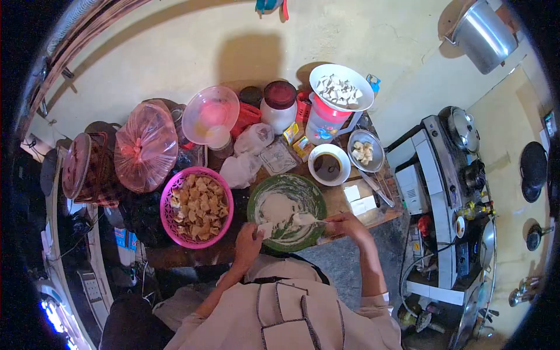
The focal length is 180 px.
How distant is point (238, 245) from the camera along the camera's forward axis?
402 millimetres

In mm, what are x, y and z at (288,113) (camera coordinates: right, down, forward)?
(4, -216, 600)

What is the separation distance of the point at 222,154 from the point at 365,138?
55.8 centimetres

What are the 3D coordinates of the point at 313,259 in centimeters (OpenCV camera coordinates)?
(20.0, 65.2, 128.1)

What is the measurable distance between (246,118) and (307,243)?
0.460 m

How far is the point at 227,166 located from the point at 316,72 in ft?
1.335

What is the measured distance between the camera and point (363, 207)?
2.014 ft

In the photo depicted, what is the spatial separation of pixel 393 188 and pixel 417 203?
942 mm

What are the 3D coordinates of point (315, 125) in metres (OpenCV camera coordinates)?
(0.094, -0.169, 0.583)

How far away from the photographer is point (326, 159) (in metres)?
0.932

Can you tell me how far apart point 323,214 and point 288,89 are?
41.5cm

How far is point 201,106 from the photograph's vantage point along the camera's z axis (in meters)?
0.555

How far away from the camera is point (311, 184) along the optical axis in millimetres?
570

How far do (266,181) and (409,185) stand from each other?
140.9 cm

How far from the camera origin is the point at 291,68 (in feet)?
1.807

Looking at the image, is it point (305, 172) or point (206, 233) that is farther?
point (305, 172)

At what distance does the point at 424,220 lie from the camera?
1.217 m

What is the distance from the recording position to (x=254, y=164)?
1.921 ft

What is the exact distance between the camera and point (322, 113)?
0.521 meters
